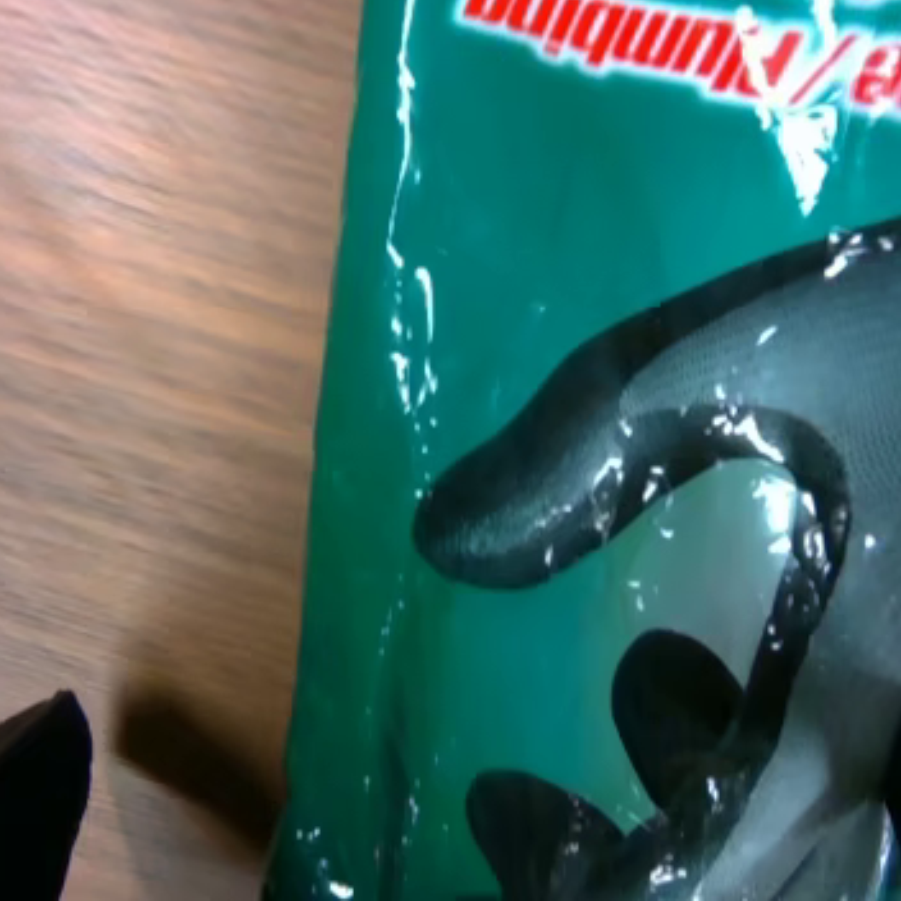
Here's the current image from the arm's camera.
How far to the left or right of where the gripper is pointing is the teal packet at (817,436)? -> Right 3.7 cm
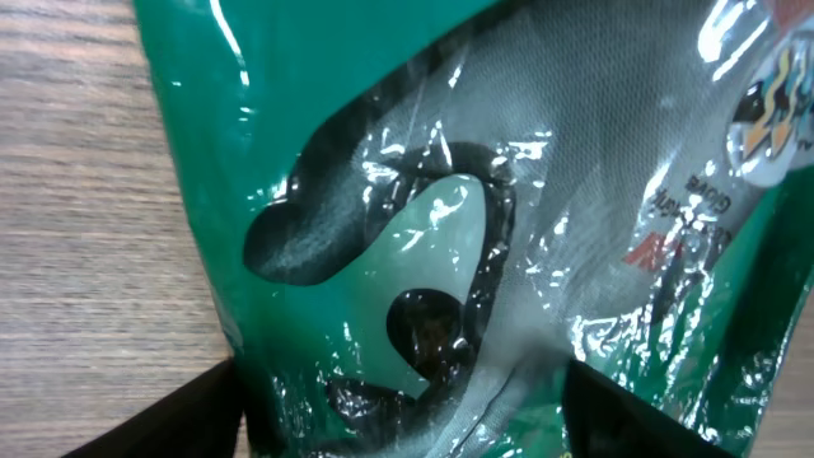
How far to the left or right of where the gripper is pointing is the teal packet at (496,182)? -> Right 1.8 cm
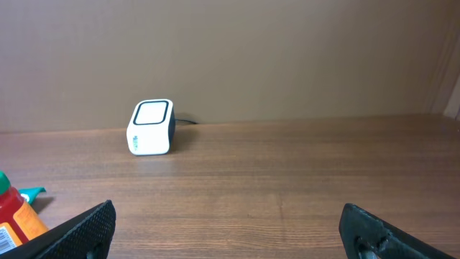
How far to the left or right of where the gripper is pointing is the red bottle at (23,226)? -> Left 17.6 cm
